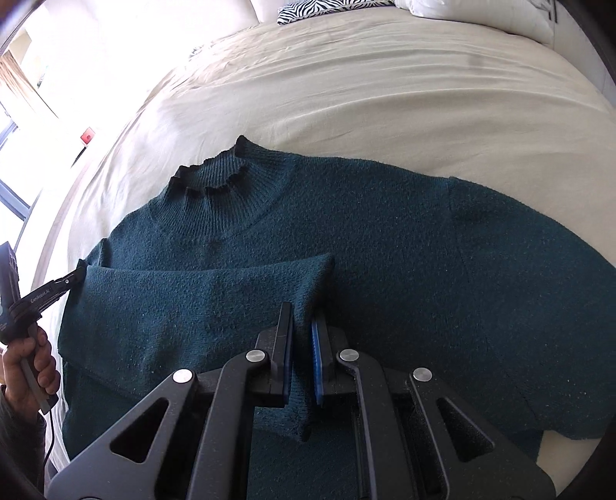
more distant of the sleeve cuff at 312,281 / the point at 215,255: the point at 215,255
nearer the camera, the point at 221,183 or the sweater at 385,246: the sweater at 385,246
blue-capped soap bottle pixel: not found
